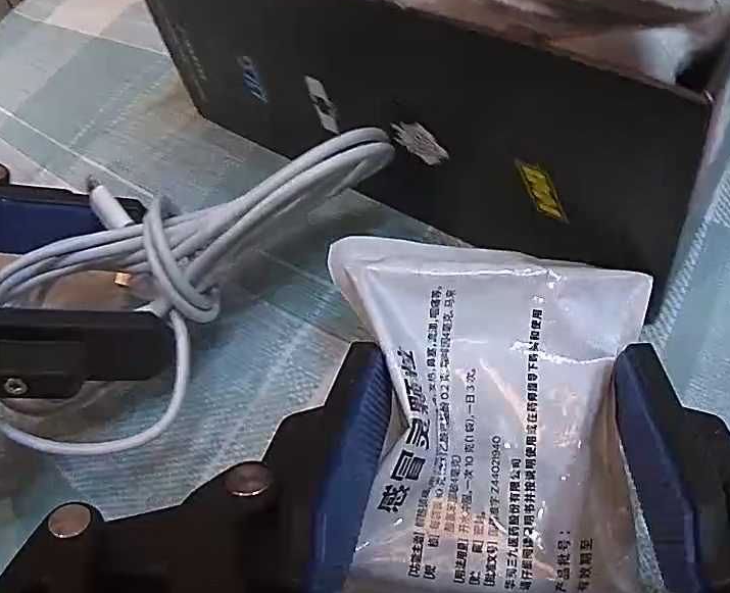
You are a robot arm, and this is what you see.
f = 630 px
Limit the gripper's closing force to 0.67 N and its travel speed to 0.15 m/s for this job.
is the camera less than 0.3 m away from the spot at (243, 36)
yes

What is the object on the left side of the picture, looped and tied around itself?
It is a bundled white cable.

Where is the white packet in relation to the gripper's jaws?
Between the two jaws.

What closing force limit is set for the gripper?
The closing force limit is 0.67 N.

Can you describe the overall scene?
A gripper with black and blue jaws holds a white packet printed with dark Chinese text. Behind it is a dark box with small stickers on its side, and a bundled white cable lies to the left. Everything is over a surface covered with a pale green and white checked cloth.

